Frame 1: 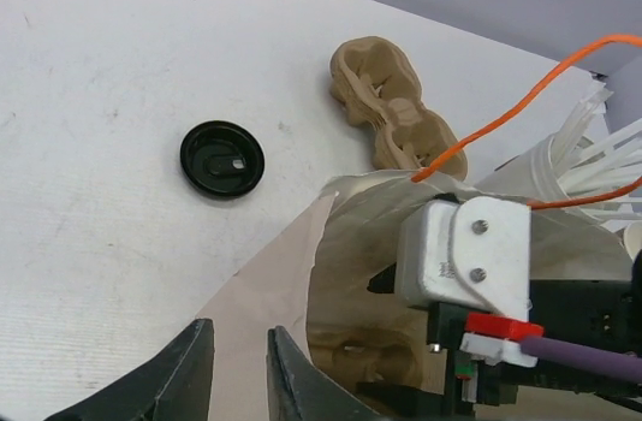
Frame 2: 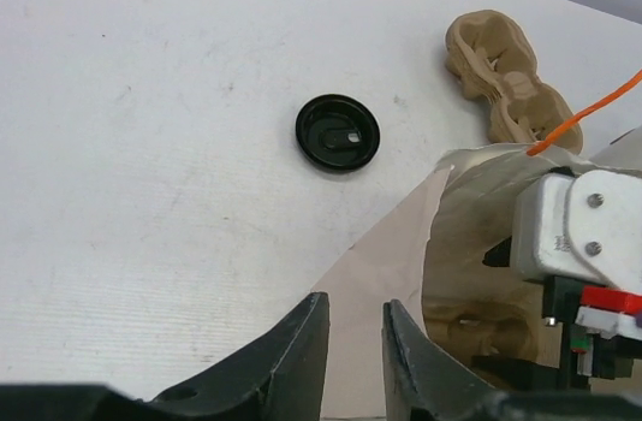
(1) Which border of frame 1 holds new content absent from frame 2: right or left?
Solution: right
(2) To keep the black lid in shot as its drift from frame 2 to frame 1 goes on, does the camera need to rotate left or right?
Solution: left
